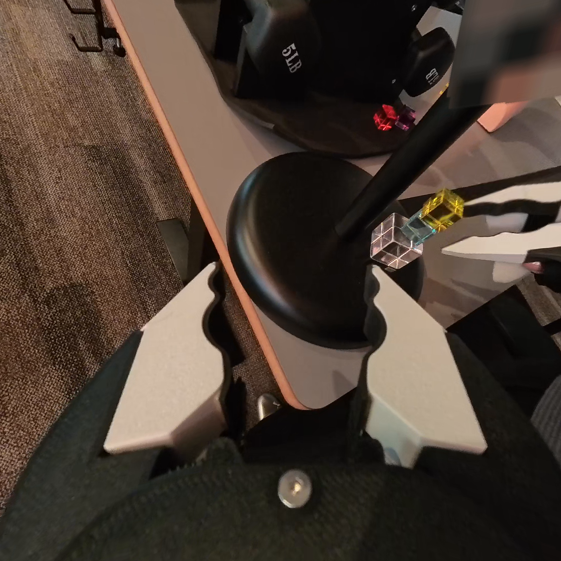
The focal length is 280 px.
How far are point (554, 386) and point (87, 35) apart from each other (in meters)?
1.855

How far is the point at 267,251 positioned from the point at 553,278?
259mm

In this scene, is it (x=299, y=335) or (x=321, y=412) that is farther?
(x=321, y=412)

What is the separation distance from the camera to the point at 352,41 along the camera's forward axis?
0.379 meters

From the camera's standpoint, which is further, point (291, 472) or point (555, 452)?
point (555, 452)

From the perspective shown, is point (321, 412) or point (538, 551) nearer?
point (538, 551)

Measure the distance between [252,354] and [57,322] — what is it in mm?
555

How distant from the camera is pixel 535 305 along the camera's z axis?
1576 millimetres

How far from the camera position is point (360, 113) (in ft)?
1.521

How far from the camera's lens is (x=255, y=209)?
0.287m

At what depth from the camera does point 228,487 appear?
49 millimetres

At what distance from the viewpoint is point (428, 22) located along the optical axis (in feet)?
2.464

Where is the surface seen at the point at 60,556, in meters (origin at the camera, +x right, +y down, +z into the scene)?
(-0.034, 0.044, 0.045)

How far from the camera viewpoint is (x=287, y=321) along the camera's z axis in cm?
26.7

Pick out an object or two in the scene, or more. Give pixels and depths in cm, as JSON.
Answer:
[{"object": "table", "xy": [187, 111], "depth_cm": 35.4}, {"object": "purple cube", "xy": [406, 118], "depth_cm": 49.0}, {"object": "pale blue cube", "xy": [415, 229], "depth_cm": 27.1}, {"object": "yellow cube", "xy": [441, 209], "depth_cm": 24.0}, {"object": "black pole", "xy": [399, 177], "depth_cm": 22.4}, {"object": "red cube", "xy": [384, 117], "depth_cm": 46.0}]

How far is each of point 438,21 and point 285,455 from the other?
1169 millimetres

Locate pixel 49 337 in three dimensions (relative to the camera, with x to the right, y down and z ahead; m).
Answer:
(-0.621, 0.160, 0.804)

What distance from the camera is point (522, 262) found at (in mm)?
229
